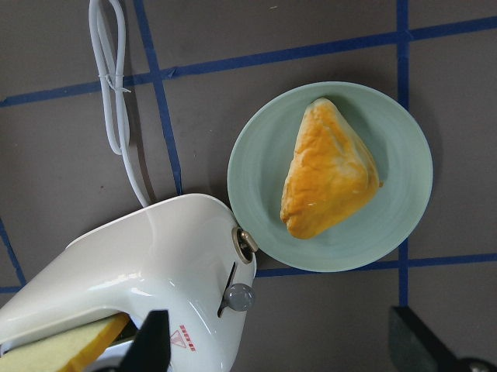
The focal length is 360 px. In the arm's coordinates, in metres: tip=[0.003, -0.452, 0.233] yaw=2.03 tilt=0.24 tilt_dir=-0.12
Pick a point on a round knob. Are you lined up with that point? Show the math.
Round knob: at (238, 294)
Where the gripper would land: (289, 188)
Offset right in the picture ≈ -0.036 m
Offset up in the picture ≈ -0.060 m
Picture right, in the arm's axes = (cos(yaw), sin(yaw)) = (cos(2.03), sin(2.03)) = (-0.443, 0.896)
Picture up, in the arm's axes = (-sin(yaw), cos(yaw)) = (-0.896, -0.443)
Move = offset right × picture right + offset up × picture up = -0.036 × (-0.443, 0.896) + (-0.060) × (-0.896, -0.443) = (0.070, -0.006) m
Goal = tip + move = (0.003, -0.452) + (0.070, -0.006) = (0.073, -0.458) m
Distance to move = √(0.070² + (-0.006)²) = 0.070 m
Lined up (within 0.02 m)? 0.070 ≥ 0.02, so no
